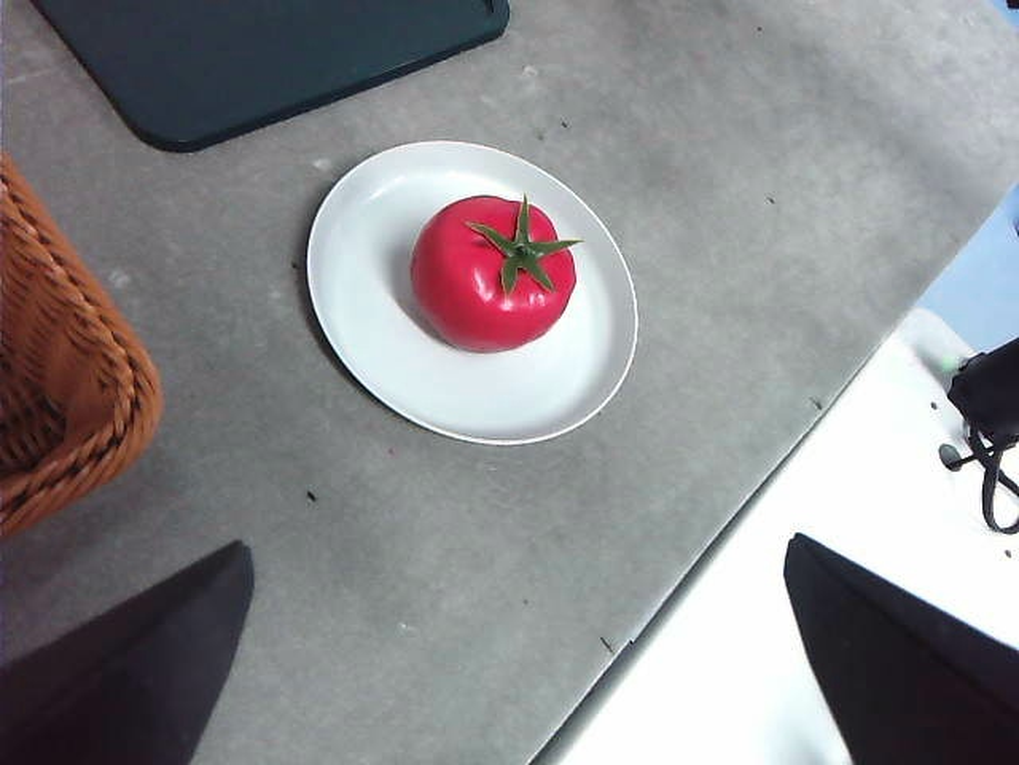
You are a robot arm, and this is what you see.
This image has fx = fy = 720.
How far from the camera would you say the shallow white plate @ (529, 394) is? 39.5 centimetres
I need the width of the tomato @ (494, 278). 8.3 centimetres
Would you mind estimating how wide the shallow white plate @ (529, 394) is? 18.7 centimetres
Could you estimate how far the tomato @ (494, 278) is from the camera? 34.8 centimetres
